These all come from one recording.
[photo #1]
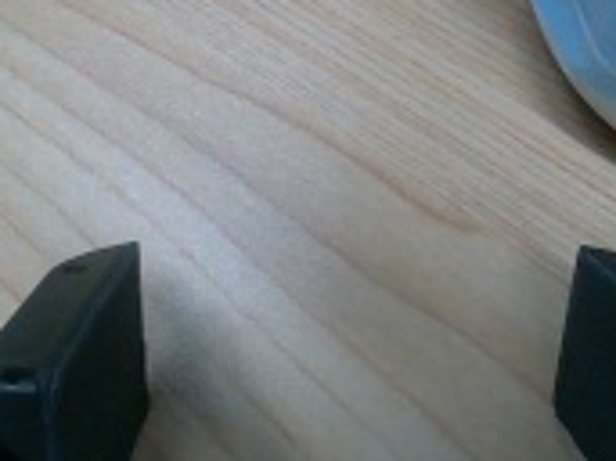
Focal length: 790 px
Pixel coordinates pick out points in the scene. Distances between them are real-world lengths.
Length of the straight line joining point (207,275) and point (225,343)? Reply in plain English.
A string stretched from point (207,275) to point (225,343) would measure 0.012m.
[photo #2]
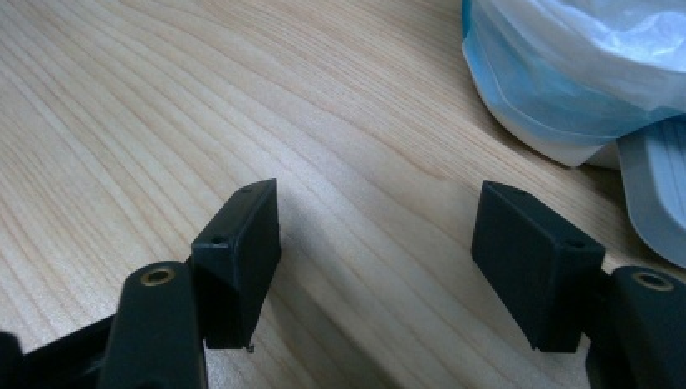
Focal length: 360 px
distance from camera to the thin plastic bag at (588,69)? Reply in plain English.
The z-distance from the camera to the thin plastic bag at (588,69) is 0.071m.
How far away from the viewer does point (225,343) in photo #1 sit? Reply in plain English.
In camera coordinates, point (225,343) in photo #1 has a depth of 0.110m.
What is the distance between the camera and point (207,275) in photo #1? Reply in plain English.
The scene depth at point (207,275) in photo #1 is 0.116m.
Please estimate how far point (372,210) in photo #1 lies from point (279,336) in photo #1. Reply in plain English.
distance from point (372,210) in photo #1 to point (279,336) in photo #1 is roughly 0.026m
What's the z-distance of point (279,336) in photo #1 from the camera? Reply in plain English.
Point (279,336) in photo #1 appears at a camera distance of 0.111m.
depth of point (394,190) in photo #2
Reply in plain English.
By my estimate, point (394,190) in photo #2 is 0.117m from the camera.
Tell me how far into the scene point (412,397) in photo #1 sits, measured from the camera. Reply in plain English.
Looking through the camera, point (412,397) in photo #1 is about 0.107m away.
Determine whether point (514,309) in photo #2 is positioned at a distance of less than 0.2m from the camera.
Yes
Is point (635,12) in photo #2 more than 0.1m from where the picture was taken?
No
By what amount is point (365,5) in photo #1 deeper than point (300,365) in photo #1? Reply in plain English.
Point (365,5) in photo #1 is more remote from the camera than point (300,365) in photo #1 by 0.040m.
